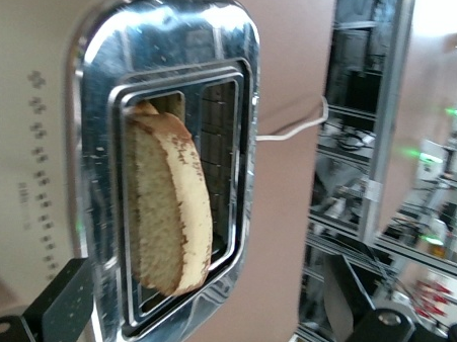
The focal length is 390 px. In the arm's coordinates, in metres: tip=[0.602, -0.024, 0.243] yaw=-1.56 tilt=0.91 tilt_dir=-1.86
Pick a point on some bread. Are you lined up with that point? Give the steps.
Bread: pixel (167, 209)
Spot straight below the gripper: (114, 209)
Gap right in the image ≈ 0.020 m
Gap up in the image ≈ -0.003 m
Image right, in the arm's axes = (cos(yaw), sin(yaw)) = (cos(-1.56), sin(-1.56)) = (0.011, -1.000)
Image up, in the arm's axes = (-sin(yaw), cos(yaw)) = (1.000, 0.011)
Move = gap right × image right + gap up × image up = 0.020 × (0.011, -1.000) + (-0.003) × (1.000, 0.011) = (-0.003, -0.020) m
Goal = tip + move = (0.602, -0.024) + (-0.003, -0.020) = (0.599, -0.044) m
Distance to move = √((-0.003)² + (-0.020)²) = 0.02022 m
Lined up (within 0.02 m)? 0.02022 ≥ 0.02, so no
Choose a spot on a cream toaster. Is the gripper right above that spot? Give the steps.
Cream toaster: pixel (11, 139)
Spot straight below the gripper: (114, 209)
Gap right in the image ≈ -0.018 m
Gap up in the image ≈ 0.029 m
Image right, in the arm's axes = (cos(yaw), sin(yaw)) = (cos(-1.56), sin(-1.56)) = (0.011, -1.000)
Image up, in the arm's axes = (-sin(yaw), cos(yaw)) = (1.000, 0.011)
Move = gap right × image right + gap up × image up = -0.018 × (0.011, -1.000) + 0.029 × (1.000, 0.011) = (0.029, 0.018) m
Goal = tip + move = (0.602, -0.024) + (0.029, 0.018) = (0.631, -0.006) m
Distance to move = √(0.029² + 0.018²) = 0.034 m
Lined up (within 0.02 m)? 0.034 ≥ 0.02, so no
